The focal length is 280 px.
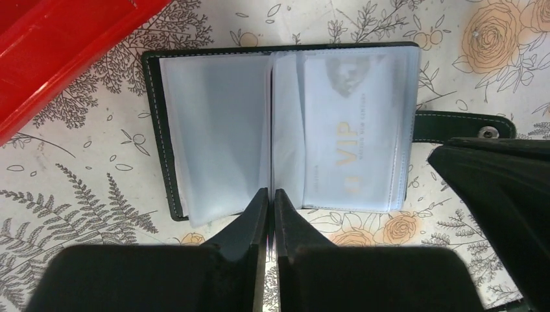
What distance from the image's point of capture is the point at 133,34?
148 mm

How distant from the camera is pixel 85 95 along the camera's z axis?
0.508 ft

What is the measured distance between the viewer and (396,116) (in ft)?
0.536

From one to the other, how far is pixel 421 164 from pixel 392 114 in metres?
0.056

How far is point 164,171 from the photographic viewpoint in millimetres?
174

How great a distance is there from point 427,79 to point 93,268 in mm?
198

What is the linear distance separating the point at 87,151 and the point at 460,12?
0.785 ft

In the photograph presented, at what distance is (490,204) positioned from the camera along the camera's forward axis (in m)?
0.119

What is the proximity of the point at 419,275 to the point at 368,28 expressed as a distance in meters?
0.164

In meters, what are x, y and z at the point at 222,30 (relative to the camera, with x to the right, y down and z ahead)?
(-0.030, -0.071, 0.154)

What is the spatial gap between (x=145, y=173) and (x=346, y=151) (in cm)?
12.5

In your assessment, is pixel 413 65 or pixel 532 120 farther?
pixel 532 120

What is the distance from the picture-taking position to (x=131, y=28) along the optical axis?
12.3 centimetres

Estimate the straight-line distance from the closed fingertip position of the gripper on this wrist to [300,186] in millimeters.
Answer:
32

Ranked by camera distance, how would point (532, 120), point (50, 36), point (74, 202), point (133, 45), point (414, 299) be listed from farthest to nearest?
1. point (532, 120)
2. point (74, 202)
3. point (133, 45)
4. point (50, 36)
5. point (414, 299)

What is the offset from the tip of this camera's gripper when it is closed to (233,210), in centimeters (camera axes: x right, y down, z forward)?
(-2.5, 1.4, 2.8)

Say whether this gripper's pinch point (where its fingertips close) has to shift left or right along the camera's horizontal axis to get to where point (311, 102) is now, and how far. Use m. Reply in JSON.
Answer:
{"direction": "right", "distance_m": 0.023}

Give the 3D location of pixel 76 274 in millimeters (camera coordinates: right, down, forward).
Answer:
(-23, 13, 31)

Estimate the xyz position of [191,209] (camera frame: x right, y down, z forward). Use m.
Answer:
(-0.052, 0.031, 0.170)

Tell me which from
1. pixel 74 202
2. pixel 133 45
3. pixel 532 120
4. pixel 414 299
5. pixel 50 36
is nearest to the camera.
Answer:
pixel 414 299

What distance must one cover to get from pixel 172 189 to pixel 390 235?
0.532 feet

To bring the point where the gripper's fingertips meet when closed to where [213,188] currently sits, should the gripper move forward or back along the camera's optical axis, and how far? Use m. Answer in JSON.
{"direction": "forward", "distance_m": 0.019}

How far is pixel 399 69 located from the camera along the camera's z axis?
0.513 feet

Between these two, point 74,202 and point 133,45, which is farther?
point 74,202

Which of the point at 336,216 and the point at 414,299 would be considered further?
the point at 336,216

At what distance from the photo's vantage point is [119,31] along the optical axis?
0.120 metres

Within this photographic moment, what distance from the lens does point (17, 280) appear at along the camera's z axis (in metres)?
0.183
